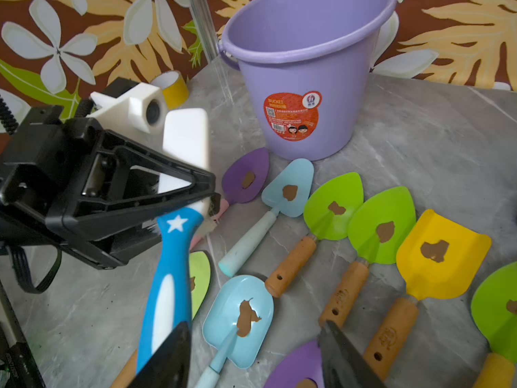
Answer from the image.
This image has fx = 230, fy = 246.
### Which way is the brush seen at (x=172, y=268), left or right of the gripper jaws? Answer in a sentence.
Pretty sure it's left.

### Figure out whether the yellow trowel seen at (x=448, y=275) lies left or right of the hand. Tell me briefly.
Going by the photo, right.

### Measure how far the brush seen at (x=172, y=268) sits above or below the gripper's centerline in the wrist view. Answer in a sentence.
Shift 0.005m up to line up.

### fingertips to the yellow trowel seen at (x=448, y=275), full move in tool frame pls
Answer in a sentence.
It's 0.208m right, 0.088m down and 0.127m forward.

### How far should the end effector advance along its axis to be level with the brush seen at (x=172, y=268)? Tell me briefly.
Around 0.031m forward.

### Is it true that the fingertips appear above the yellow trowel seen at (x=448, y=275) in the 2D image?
No.

